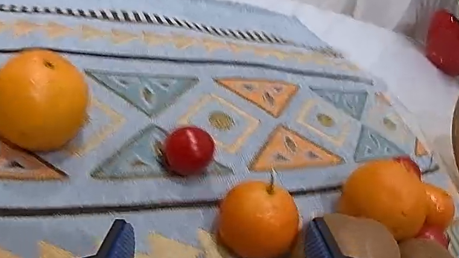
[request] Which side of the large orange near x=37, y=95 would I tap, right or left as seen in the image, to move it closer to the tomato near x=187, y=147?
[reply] Left.
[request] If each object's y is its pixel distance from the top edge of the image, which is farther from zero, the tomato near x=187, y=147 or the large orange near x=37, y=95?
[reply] The tomato.
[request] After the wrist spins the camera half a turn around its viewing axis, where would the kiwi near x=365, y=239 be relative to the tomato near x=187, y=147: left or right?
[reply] Left.
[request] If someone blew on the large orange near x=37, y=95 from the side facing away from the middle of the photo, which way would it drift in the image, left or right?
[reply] Right.
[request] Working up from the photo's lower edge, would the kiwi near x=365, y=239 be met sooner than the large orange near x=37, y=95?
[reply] Yes.
